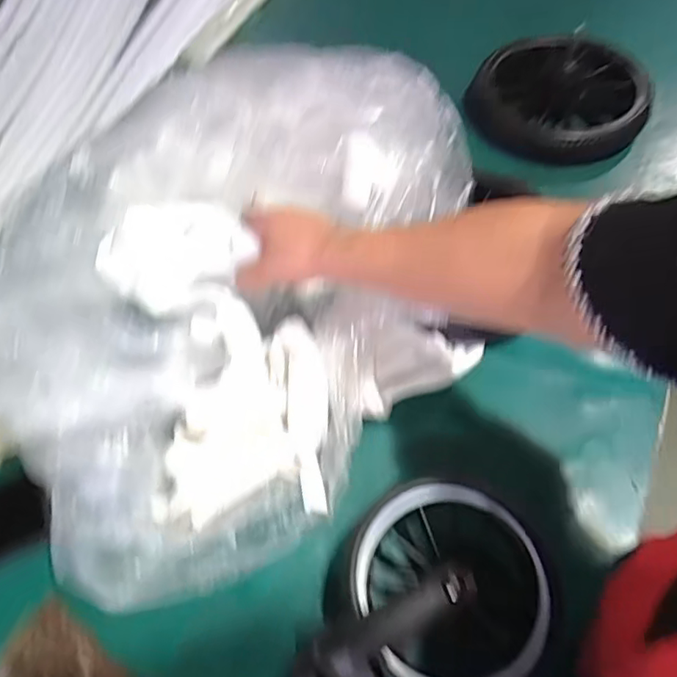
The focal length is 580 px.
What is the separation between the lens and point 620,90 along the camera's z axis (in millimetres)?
735

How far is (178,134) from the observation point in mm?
662

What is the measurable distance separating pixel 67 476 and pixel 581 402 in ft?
1.55

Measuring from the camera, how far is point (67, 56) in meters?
1.47

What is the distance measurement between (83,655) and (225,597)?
0.389 feet

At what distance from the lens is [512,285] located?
407 mm

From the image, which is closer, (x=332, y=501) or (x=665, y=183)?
(x=332, y=501)

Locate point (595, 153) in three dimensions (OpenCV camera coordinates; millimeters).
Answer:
(315, -227, 698)

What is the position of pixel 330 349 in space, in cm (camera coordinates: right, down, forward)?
(-0.8, 0.9, 53.7)

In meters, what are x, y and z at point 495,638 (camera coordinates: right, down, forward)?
(0.119, 0.227, 0.449)

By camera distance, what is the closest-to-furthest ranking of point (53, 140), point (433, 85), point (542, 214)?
1. point (542, 214)
2. point (433, 85)
3. point (53, 140)

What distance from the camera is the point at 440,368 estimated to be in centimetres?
58.1

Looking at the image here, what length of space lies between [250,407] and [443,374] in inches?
7.57

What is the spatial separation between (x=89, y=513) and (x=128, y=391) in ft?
0.35

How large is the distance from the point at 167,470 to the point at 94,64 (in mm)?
1399

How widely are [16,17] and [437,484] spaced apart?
1481 millimetres

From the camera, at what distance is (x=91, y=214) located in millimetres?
656

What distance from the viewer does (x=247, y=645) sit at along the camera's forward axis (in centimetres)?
49.0

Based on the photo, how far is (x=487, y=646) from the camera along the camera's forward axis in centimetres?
44.4

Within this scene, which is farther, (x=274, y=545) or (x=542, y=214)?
(x=274, y=545)

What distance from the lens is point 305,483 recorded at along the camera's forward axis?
1.764ft

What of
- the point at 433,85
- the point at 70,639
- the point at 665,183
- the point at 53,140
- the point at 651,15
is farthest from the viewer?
the point at 53,140

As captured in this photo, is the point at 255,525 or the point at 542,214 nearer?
the point at 542,214
